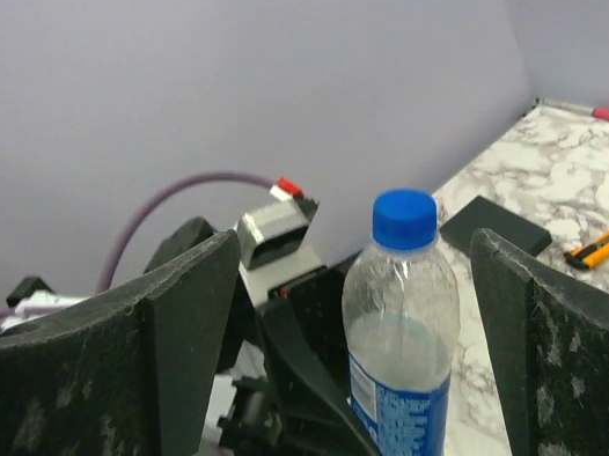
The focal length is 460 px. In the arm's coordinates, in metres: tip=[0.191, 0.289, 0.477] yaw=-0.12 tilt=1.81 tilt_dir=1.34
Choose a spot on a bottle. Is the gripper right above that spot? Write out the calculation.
Bottle: at (398, 299)
Where the gripper would land: below the picture
Gap right in the picture ≈ -0.010 m
Gap up in the picture ≈ 0.032 m
Picture right, in the arm's axes = (cos(yaw), sin(yaw)) = (cos(-0.12), sin(-0.12)) = (0.993, -0.120)
Picture up, in the arm's axes = (-sin(yaw), cos(yaw)) = (0.120, 0.993)
Move = gap right × picture right + gap up × picture up = -0.010 × (0.993, -0.120) + 0.032 × (0.120, 0.993) = (-0.006, 0.033) m
Target = tip + move = (0.191, 0.289) + (-0.006, 0.033) = (0.185, 0.322) m
Length of the move = √((-0.006)² + 0.033²) = 0.034 m
Lined up (within 0.02 m)? 0.034 ≥ 0.02, so no
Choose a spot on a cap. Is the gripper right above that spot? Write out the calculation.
Cap: at (404, 213)
Where the gripper would land: below the picture
Gap right in the picture ≈ 0.009 m
Gap up in the picture ≈ 0.044 m
Picture right, in the arm's axes = (cos(yaw), sin(yaw)) = (cos(-0.12), sin(-0.12)) = (0.993, -0.120)
Picture up, in the arm's axes = (-sin(yaw), cos(yaw)) = (0.120, 0.993)
Move = gap right × picture right + gap up × picture up = 0.009 × (0.993, -0.120) + 0.044 × (0.120, 0.993) = (0.014, 0.043) m
Target = tip + move = (0.191, 0.289) + (0.014, 0.043) = (0.205, 0.332) m
Length of the move = √(0.014² + 0.043²) = 0.045 m
Lined up (within 0.02 m)? 0.045 ≥ 0.02, so no
